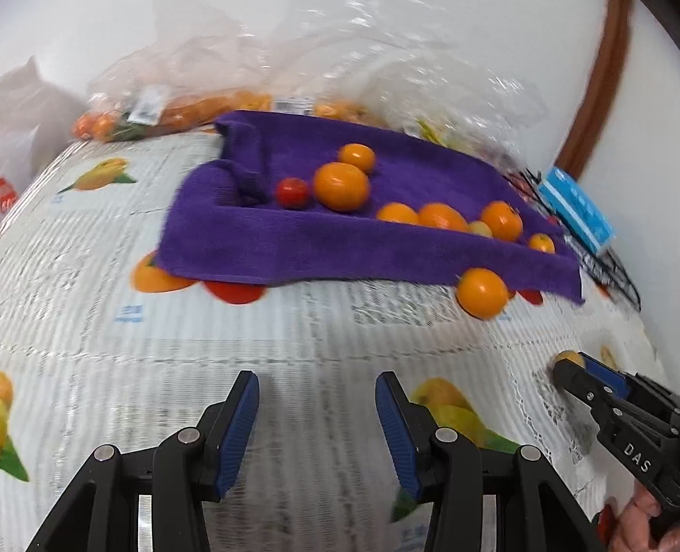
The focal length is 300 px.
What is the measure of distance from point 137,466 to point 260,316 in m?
0.10

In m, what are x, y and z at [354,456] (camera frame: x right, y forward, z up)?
(0.007, 0.107, -0.074)

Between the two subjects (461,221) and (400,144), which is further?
(400,144)

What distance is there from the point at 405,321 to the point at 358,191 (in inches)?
3.94

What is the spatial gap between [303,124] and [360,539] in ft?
1.13

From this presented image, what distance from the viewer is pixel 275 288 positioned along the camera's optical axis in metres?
0.16

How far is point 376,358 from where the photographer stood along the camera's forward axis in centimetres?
14.6

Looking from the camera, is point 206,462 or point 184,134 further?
point 184,134

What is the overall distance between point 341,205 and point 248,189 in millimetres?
67

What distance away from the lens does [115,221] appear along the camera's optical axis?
0.17 meters

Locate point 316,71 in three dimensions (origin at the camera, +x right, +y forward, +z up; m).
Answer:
(-0.023, 0.299, 0.251)

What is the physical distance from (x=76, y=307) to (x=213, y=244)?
0.09 meters

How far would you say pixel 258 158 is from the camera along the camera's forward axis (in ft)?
0.76

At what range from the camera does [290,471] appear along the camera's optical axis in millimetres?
96

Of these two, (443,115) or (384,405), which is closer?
(384,405)

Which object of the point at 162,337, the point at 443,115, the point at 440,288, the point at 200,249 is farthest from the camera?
the point at 443,115

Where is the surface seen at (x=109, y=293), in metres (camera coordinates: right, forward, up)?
(-0.128, 0.129, -0.007)

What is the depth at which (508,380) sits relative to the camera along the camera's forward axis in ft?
0.51

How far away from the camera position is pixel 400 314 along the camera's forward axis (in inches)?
6.80

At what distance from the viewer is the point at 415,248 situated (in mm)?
176

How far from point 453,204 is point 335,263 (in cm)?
19.3

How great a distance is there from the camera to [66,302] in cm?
11.5

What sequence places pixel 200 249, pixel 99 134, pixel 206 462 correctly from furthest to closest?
1. pixel 99 134
2. pixel 200 249
3. pixel 206 462
